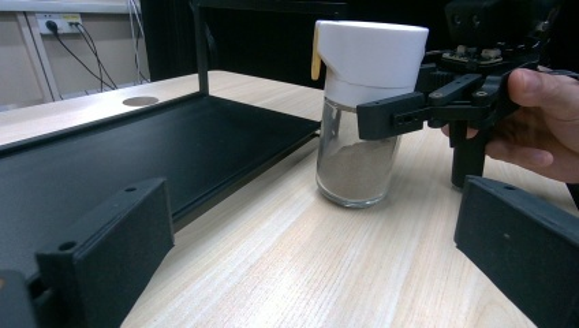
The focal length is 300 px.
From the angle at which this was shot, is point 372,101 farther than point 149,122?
No

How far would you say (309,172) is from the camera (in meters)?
0.291

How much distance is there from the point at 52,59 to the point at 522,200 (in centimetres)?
177.0

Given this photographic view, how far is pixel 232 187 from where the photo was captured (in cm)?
24.1

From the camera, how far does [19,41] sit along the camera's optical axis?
4.024 feet

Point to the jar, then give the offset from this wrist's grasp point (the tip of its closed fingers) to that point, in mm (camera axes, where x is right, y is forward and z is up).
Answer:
(355, 157), offset (38, 98, 12)

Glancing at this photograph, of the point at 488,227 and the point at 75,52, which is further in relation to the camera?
the point at 75,52

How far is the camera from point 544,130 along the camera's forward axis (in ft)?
0.775

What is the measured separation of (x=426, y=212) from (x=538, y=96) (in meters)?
0.111

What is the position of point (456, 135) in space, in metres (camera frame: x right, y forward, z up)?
(0.123, 0.216, 0.021)

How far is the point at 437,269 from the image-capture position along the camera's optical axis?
190 millimetres

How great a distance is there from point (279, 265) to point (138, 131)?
0.225 metres

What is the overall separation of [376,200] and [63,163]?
267 millimetres

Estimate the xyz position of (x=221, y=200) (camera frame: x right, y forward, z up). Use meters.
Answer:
(-0.055, 0.239, -0.029)

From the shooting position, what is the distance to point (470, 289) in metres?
0.179

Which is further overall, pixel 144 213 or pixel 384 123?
pixel 384 123

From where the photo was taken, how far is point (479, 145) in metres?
0.246

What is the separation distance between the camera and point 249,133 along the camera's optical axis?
12.90 inches
